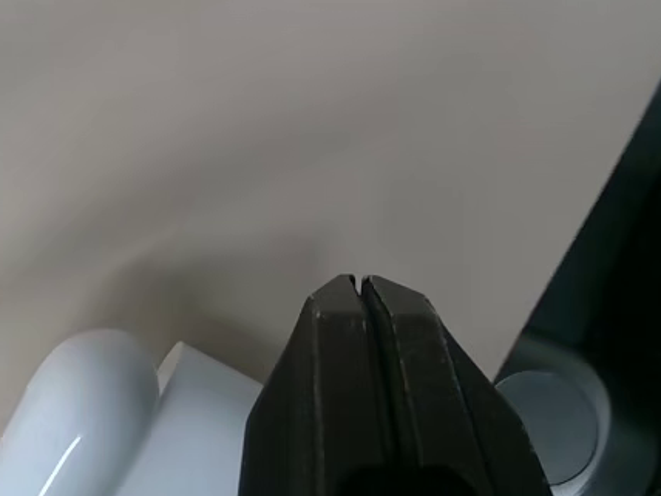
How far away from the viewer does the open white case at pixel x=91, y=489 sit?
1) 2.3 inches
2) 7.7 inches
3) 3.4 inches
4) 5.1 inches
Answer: 3
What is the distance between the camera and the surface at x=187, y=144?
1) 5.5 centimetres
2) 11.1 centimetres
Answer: 2
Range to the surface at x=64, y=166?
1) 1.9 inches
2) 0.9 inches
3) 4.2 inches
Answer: 3
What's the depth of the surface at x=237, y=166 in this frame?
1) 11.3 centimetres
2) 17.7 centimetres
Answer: 1
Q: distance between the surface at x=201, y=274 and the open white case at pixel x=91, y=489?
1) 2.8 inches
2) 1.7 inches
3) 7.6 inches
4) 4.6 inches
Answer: 2
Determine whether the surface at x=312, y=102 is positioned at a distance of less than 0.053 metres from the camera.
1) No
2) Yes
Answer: 1
